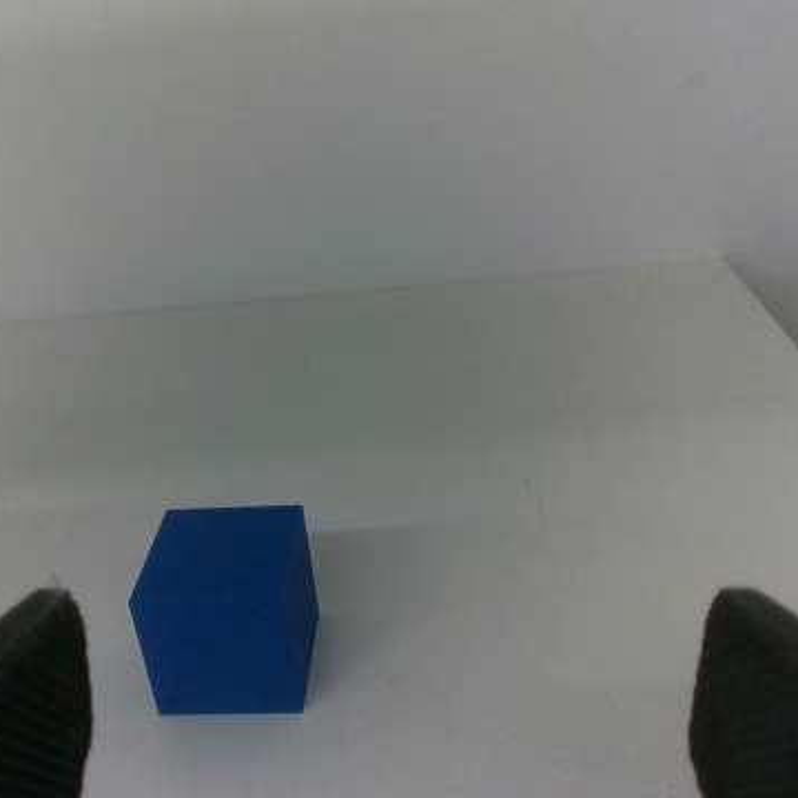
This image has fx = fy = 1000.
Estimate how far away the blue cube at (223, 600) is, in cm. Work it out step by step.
True span ≈ 6.7 cm
Edges: (223, 508), (223, 712)
Span in the image = 712 − 508 = 204 px
Depth = focal length × true span ÷ span in the image = 1000 × 6.7 ÷ 204 = 32.8 cm
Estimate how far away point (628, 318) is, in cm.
57.1
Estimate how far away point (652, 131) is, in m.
0.588
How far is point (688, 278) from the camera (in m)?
0.609
